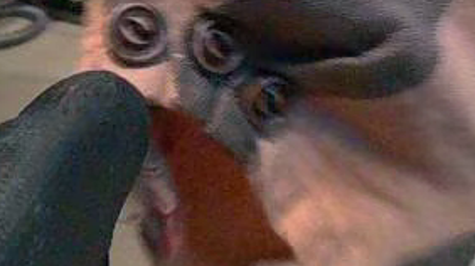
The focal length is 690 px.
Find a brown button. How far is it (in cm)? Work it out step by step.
Pixel: (137, 27)
Opposite edges: (138, 4), (138, 66)
Size in pixels = 66 − 4 = 62 px
Physical size ≈ 1.1 cm
Distance = focal length × physical size / size in pixels = 690 × 1.1 / 62 = 12.2 cm
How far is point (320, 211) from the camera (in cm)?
12.8
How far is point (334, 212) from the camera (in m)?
0.129
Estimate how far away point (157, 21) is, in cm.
11.7
